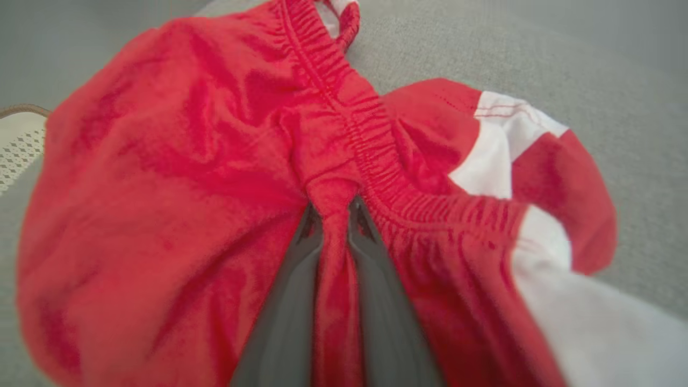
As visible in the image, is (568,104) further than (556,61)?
No

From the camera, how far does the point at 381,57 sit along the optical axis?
174mm

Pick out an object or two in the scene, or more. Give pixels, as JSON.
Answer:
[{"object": "elastic waistband", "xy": [344, 113]}]

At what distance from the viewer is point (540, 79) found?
0.557 feet

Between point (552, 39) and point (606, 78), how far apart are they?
0.164 ft

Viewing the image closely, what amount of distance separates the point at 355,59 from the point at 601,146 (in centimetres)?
15.3

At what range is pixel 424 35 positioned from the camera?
7.50 inches

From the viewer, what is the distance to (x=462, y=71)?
170 mm

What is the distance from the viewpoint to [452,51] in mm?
181

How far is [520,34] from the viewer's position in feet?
0.655

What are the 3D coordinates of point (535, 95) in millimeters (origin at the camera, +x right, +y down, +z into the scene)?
(121, -58, 161)

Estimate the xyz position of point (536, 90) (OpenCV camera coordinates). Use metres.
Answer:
(0.123, -0.062, 0.164)

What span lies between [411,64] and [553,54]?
4.45 inches

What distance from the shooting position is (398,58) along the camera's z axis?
174 millimetres

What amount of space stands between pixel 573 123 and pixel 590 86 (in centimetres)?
5.0

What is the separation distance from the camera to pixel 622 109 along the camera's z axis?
160 millimetres
